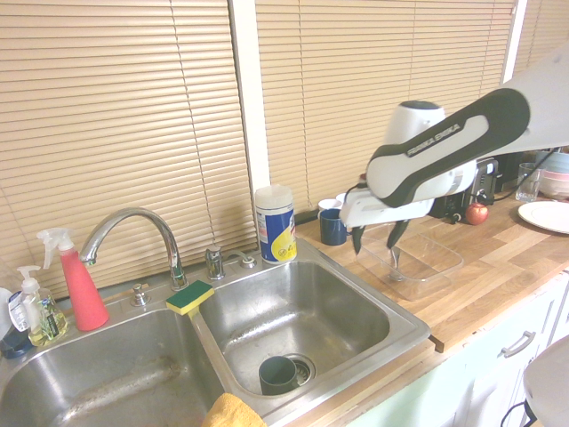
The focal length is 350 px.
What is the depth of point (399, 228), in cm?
77.5
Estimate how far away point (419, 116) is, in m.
0.58
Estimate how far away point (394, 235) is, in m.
0.79
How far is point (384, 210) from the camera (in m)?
0.72
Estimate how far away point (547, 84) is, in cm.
36.4
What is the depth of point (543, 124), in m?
0.37
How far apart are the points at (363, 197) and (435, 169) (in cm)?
22.3
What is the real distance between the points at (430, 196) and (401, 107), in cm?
16.5
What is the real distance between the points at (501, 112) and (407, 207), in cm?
36.0
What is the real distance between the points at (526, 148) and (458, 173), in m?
0.14
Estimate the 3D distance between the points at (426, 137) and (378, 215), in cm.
27.5
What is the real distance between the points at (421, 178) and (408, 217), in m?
0.28
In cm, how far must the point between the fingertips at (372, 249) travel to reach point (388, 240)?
4.4
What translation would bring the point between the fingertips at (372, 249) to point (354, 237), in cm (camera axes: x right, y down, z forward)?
-5.0, -2.9, -3.5
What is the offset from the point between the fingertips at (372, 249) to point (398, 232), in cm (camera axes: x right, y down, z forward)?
5.0, -4.1, -3.0
